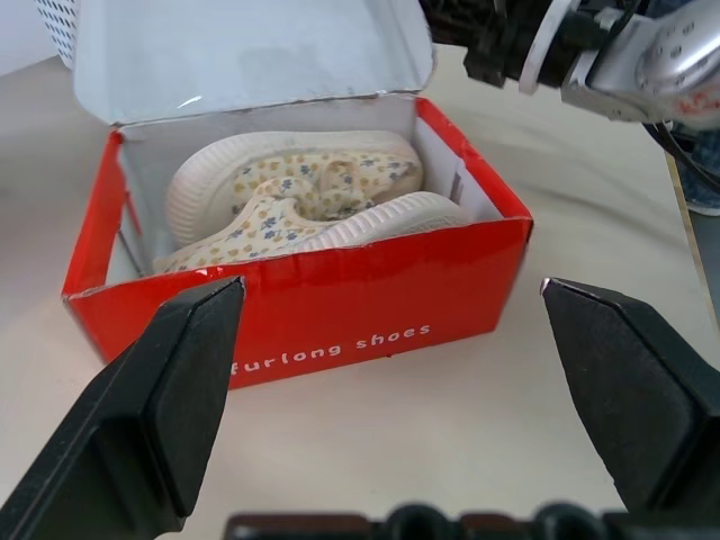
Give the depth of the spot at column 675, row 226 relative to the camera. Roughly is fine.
31 cm.
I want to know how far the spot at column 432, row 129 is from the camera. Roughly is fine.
27 cm.
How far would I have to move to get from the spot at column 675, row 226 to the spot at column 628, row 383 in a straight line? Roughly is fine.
30 cm.
